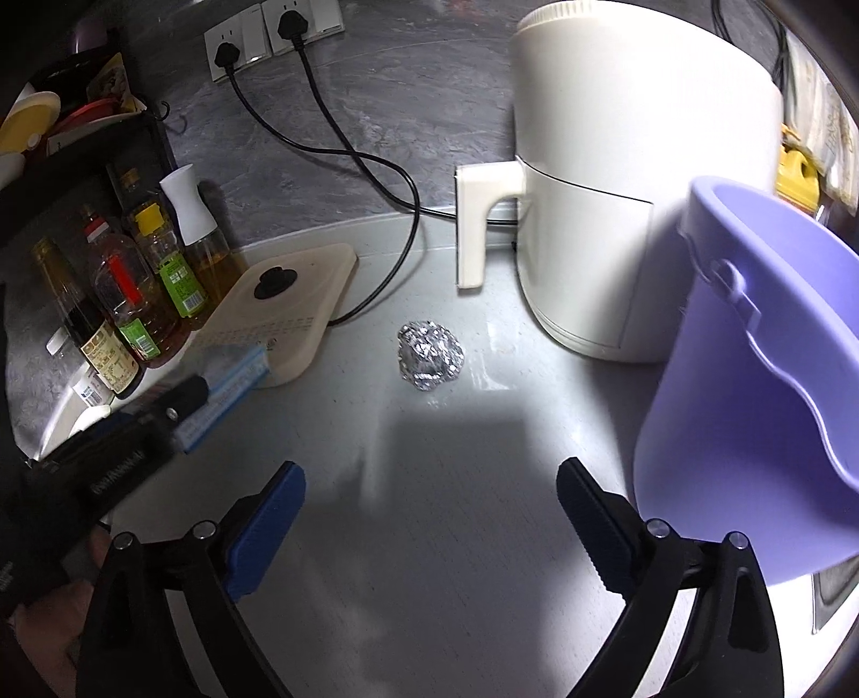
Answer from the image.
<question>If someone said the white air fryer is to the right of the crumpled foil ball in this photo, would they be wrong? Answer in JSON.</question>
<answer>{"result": "no"}</answer>
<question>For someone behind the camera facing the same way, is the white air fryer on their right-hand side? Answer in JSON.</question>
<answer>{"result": "yes"}</answer>
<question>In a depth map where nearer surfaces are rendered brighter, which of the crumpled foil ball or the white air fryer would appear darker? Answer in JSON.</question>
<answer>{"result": "the crumpled foil ball"}</answer>
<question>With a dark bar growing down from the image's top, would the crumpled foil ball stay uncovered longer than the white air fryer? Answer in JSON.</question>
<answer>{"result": "yes"}</answer>
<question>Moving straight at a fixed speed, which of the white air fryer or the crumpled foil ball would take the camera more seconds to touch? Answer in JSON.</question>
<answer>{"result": "the crumpled foil ball"}</answer>
